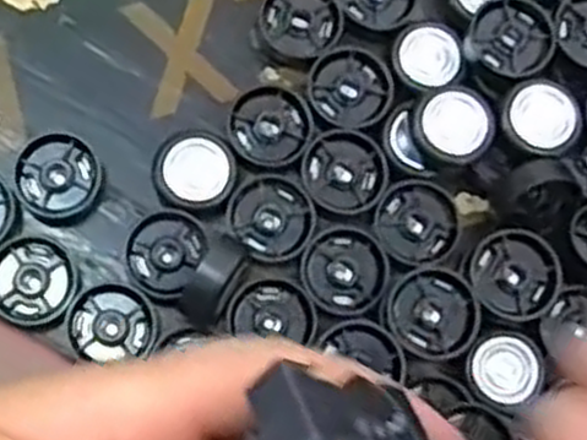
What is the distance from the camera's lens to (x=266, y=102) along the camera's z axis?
28.2 centimetres

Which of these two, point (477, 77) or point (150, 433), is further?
point (477, 77)

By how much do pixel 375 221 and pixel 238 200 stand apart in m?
0.039

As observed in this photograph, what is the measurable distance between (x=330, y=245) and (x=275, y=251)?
1.6cm

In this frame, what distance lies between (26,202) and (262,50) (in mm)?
83

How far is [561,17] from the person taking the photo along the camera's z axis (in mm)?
290

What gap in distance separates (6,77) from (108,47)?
3.1cm

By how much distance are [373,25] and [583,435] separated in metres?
0.171

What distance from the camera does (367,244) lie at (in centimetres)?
27.8

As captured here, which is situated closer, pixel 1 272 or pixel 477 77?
pixel 1 272

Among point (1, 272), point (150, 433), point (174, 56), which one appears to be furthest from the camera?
point (174, 56)

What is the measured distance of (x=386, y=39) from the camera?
0.294 m

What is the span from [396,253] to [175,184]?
0.212 ft

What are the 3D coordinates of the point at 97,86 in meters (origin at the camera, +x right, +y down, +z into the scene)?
(-0.058, -0.039, 0.285)

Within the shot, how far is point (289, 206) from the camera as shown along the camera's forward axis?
10.90 inches

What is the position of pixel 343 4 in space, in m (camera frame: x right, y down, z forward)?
(0.015, -0.064, 0.291)

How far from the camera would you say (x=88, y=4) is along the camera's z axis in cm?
28.9

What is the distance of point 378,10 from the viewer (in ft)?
0.964

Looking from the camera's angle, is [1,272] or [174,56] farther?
[174,56]

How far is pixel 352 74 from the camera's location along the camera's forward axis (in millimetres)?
288

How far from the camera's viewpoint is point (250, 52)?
29.2 centimetres

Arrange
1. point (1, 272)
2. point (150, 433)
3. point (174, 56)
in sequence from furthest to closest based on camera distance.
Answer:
point (174, 56)
point (1, 272)
point (150, 433)

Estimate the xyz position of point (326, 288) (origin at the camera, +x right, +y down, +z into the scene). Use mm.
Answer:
(9, 19, 274)
